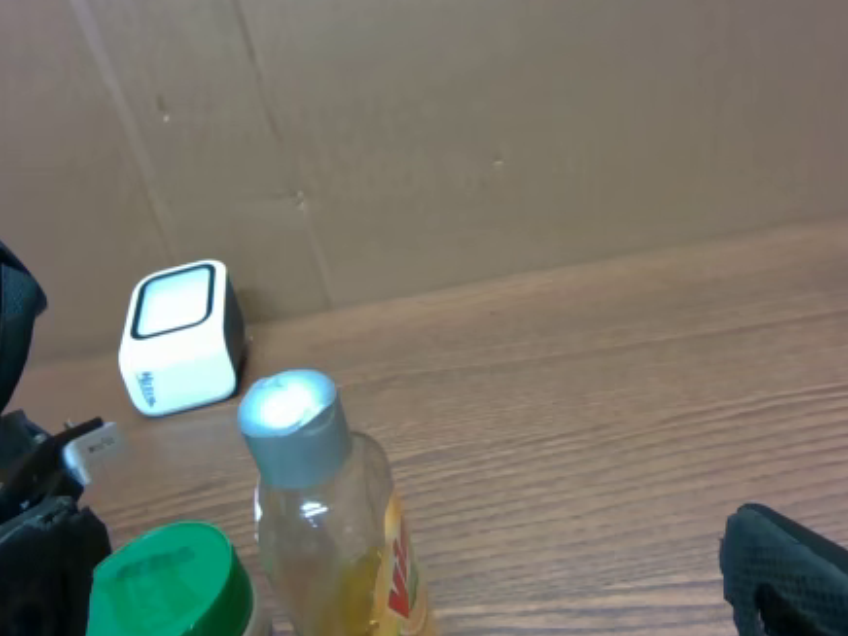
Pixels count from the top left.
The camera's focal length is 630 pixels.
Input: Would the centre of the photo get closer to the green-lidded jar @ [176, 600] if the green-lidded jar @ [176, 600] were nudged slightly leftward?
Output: no
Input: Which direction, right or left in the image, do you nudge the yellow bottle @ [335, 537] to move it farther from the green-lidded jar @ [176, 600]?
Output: right
